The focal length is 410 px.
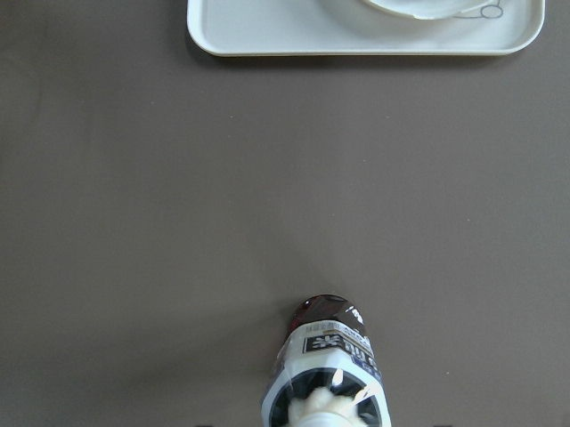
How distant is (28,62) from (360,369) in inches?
16.35

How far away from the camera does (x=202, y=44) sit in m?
0.371

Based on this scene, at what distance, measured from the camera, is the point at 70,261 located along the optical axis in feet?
1.273

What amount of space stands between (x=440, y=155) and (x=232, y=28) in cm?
22.0

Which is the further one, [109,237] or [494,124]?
[109,237]

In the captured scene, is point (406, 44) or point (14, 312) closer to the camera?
point (406, 44)

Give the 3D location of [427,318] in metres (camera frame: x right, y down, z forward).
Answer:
(0.121, 0.092, 0.353)

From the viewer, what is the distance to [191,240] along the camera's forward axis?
0.377 m

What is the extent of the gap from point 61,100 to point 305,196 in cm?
25.3

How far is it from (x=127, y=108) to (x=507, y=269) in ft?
1.208

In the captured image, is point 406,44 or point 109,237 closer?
point 406,44

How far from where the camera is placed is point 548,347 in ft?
1.120

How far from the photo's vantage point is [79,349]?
384mm

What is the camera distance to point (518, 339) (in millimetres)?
344

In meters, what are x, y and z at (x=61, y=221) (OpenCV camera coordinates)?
(-0.213, 0.008, 0.391)

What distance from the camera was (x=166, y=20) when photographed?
387mm

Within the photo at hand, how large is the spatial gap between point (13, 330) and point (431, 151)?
16.60 inches

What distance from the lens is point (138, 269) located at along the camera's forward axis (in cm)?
38.1

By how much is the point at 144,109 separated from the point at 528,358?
40.2cm

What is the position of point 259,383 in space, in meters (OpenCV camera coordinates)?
(-0.024, 0.153, 0.366)

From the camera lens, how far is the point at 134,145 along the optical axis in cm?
38.6
